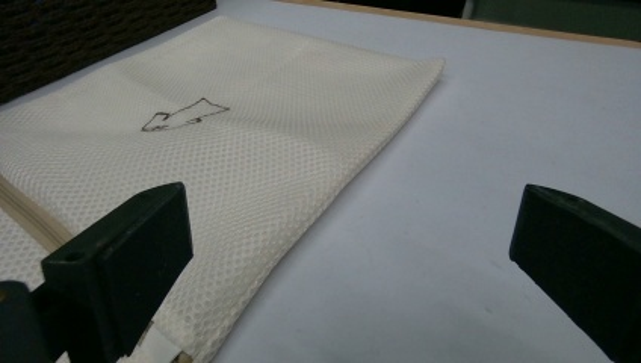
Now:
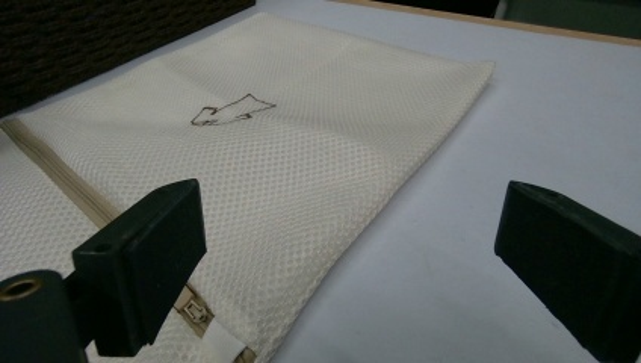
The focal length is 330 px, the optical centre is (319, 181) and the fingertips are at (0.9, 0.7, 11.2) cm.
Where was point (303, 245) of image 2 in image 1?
[244, 247]
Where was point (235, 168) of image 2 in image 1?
[180, 173]
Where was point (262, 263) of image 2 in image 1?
[202, 267]
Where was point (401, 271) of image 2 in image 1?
[344, 267]
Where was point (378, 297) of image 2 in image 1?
[320, 293]
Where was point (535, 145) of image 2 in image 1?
[486, 140]
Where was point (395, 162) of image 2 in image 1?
[340, 160]
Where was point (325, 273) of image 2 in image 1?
[268, 272]
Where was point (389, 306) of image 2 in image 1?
[331, 302]
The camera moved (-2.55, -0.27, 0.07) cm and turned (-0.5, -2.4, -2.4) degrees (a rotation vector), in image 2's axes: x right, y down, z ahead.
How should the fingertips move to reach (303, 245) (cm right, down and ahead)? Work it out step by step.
Same point in image 1: (244, 247)
Lens distortion: small
Without the rotation = (244, 247) rotated by (0.5, 2.4, 2.4) degrees = (256, 241)
Disparity in x = 256 - 303 = -47 px
Pixels from centre = 256 - 319 = -63 px
Depth = (focal length * move right - pixels from centre * move ahead) / disparity = (330 * (-2.55) - (-63) * 0.07) / (-47) = (-841.5 - (-4.41)) / (-47) = -837.09 / (-47) = 17.8 cm
Right of the camera = (x - centre x) * depth / focal length = (303 - 319) * 17.8 / 330 = -0.9 cm
Down from the camera = (y - centre y) * depth / focal length = (245 - 181) * 17.8 / 330 = 3.5 cm
Offset = (right, down, depth) - fingertips = (-0.9, 3.5, 17.8) - (0.9, 0.7, 11.2) = (-1.8, 2.8, 6.6) cm
Would closing now pinch that exact spot? no
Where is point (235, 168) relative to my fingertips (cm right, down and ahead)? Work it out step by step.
Same point in image 1: (180, 173)
Lens distortion: small
Without the rotation = (180, 173) rotated by (0.5, 2.4, 2.4) degrees = (196, 165)
Disparity in x = 196 - 235 = -39 px
Pixels from centre = 196 - 319 = -123 px
Depth = (focal length * move right - pixels from centre * move ahead) / disparity = (330 * (-2.55) - (-123) * 0.07) / (-39) = (-841.5 - (-8.61)) / (-39) = -832.89 / (-39) = 21.4 cm
Right of the camera = (x - centre x) * depth / focal length = (235 - 319) * 21.4 / 330 = -5.4 cm
Down from the camera = (y - centre y) * depth / focal length = (168 - 181) * 21.4 / 330 = -0.8 cm
Offset = (right, down, depth) - fingertips = (-5.4, -0.8, 21.4) - (0.9, 0.7, 11.2) = (-6.3, -1.5, 10.2) cm
Would closing now pinch that exact spot? no
